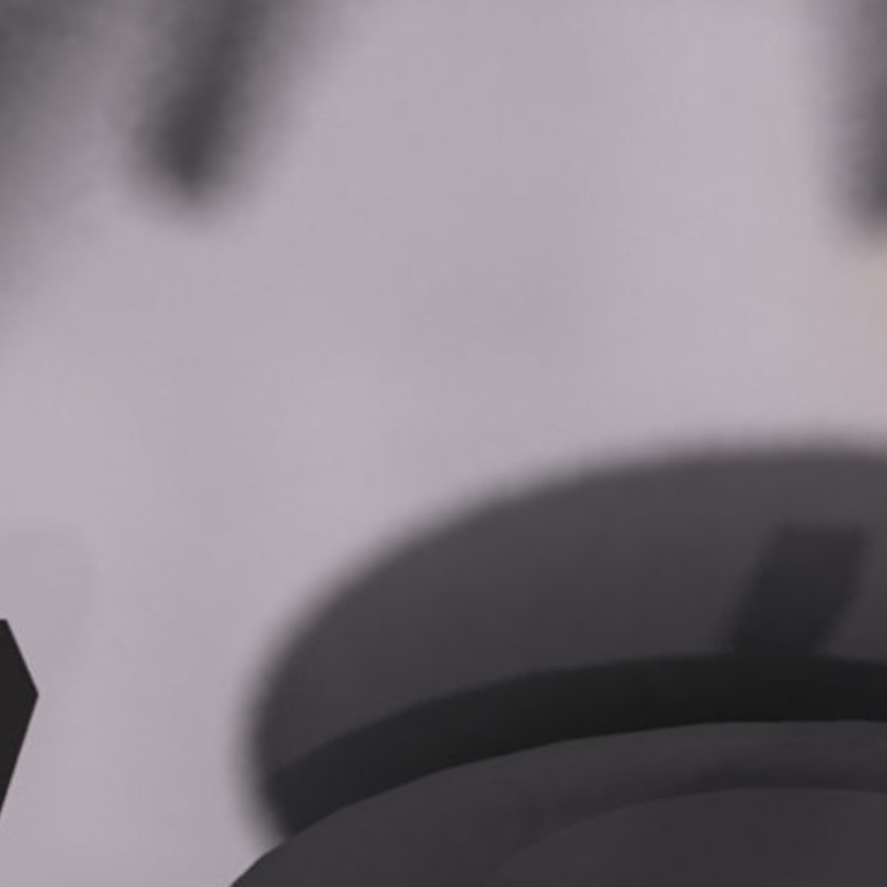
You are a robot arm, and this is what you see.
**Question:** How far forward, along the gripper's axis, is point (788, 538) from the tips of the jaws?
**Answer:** About 3.2 centimeters along the axis.

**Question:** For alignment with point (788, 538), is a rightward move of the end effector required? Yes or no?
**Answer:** yes

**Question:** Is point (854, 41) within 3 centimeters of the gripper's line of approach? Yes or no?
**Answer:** no

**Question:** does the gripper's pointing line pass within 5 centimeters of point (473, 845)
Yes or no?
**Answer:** no

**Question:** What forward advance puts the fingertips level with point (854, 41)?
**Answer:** Approx. 3.1 centimeters.

